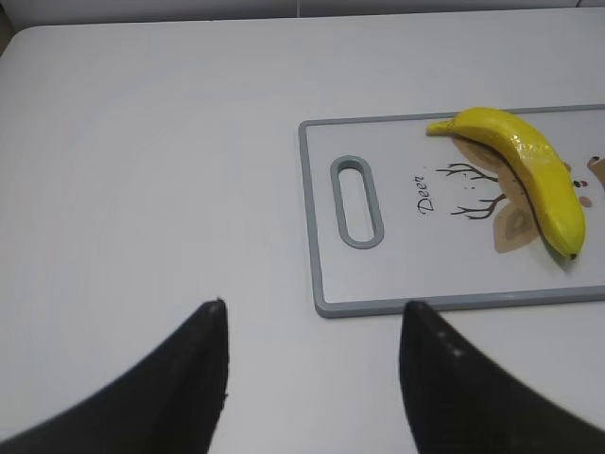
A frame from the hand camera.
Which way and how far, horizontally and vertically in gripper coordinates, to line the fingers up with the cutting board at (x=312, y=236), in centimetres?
right: 0.3 / down: 9.2
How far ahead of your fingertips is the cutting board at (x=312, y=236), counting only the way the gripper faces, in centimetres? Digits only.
27.9
